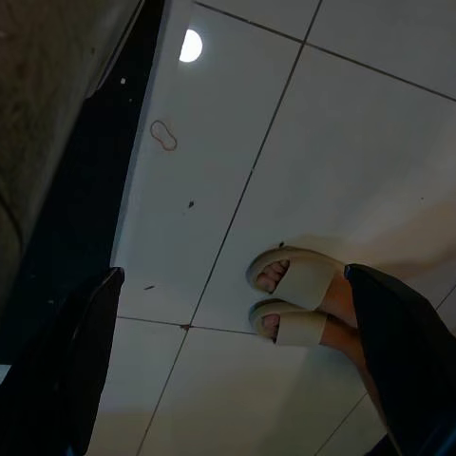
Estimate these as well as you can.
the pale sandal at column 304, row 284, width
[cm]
Close to 11.2 centimeters.

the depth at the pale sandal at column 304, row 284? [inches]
Somewhere near 30.0 inches.

